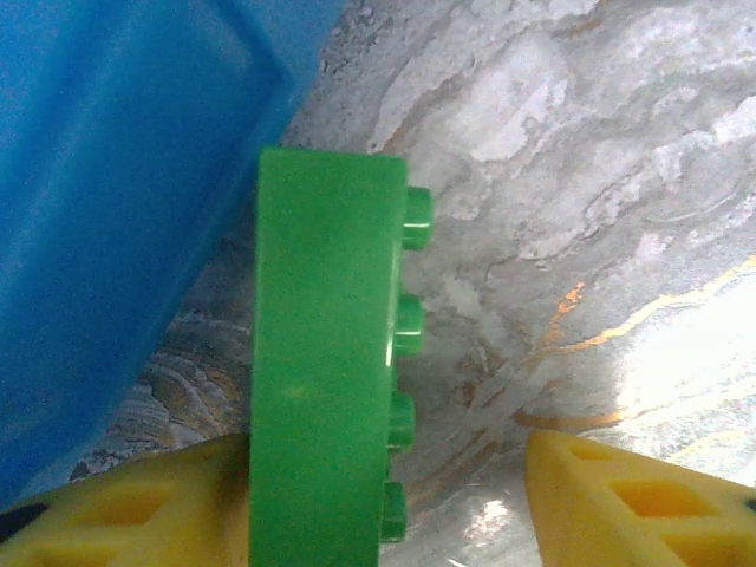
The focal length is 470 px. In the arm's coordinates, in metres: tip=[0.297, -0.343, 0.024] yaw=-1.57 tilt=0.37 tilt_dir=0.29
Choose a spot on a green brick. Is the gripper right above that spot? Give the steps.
Green brick: at (319, 354)
Where the gripper would land: (390, 458)
Offset right in the image ≈ -0.006 m
Offset up in the image ≈ 0.028 m
Image right, in the arm's axes = (cos(yaw), sin(yaw)) = (cos(-1.57), sin(-1.57)) = (0.001, -1.000)
Image up, in the arm's axes = (-sin(yaw), cos(yaw)) = (1.000, 0.001)
Move = offset right × image right + offset up × image up = -0.006 × (0.001, -1.000) + 0.028 × (1.000, 0.001) = (0.028, 0.006) m
New position = tip + move = (0.297, -0.343) + (0.028, 0.006) = (0.325, -0.337) m
Distance to move = √(0.028² + 0.006²) = 0.029 m
Lined up (within 0.02 m)? 0.029 ≥ 0.02, so no
